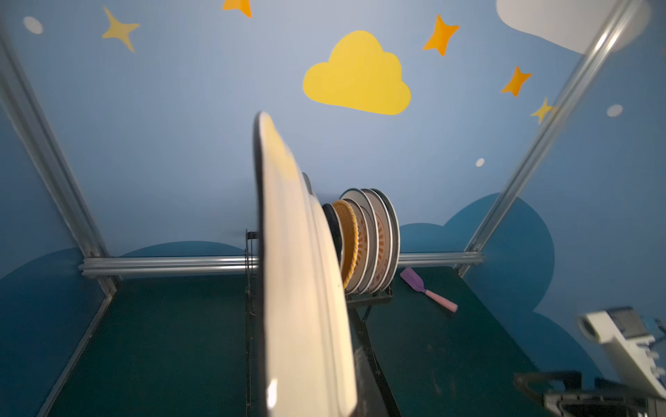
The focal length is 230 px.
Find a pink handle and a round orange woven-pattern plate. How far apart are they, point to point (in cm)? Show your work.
Pink handle: pixel (442, 301), depth ≈ 76.5 cm
Round orange woven-pattern plate: pixel (343, 207), depth ≈ 43.8 cm
Offset in the image plane ≈ 43.1 cm
Depth offset = 76.5 − 43.8 = 32.7 cm
Straight-line distance = √(offset in the image plane² + depth offset²) = √(43.1² + 32.7²) = 54.1 cm
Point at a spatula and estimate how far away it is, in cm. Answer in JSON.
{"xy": [410, 277], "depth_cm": 82.1}
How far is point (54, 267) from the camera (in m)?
0.486
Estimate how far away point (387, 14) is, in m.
0.451
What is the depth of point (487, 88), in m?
0.592
